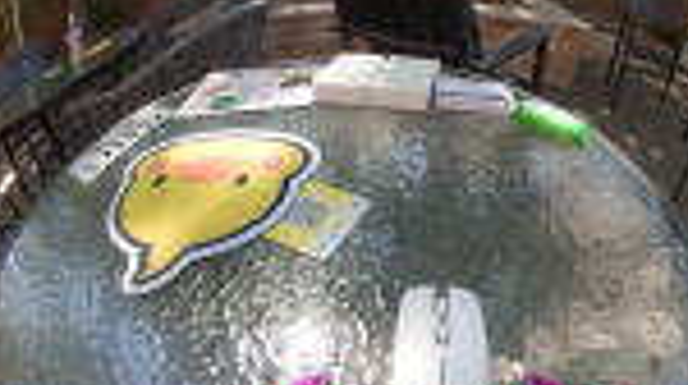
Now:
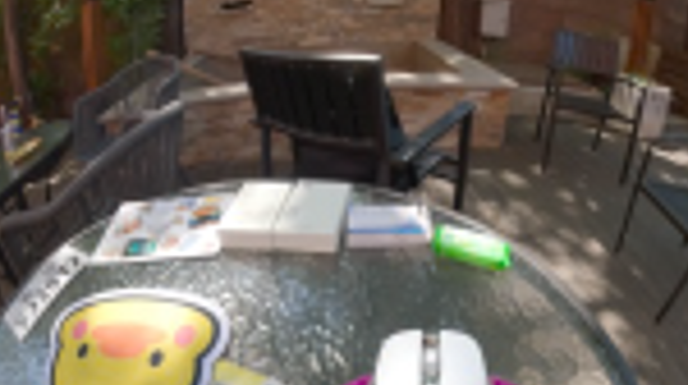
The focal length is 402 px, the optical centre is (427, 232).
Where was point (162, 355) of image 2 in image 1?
[247, 177]
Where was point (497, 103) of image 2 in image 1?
[570, 43]
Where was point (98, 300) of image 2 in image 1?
[182, 141]
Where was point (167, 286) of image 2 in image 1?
[257, 128]
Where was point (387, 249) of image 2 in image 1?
[472, 114]
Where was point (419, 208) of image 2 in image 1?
[503, 86]
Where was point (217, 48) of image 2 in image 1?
out of view
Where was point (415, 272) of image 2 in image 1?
[497, 132]
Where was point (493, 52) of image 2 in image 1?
out of view
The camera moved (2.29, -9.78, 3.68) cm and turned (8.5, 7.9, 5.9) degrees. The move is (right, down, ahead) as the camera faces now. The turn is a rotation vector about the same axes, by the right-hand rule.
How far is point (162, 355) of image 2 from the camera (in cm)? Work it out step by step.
In image 1: (247, 177)
Lens distortion: too large to triangulate
Depth ≈ 31.2 cm
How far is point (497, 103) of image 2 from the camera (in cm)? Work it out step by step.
In image 1: (570, 43)
Lens distortion: too large to triangulate
Depth ≈ 244.9 cm
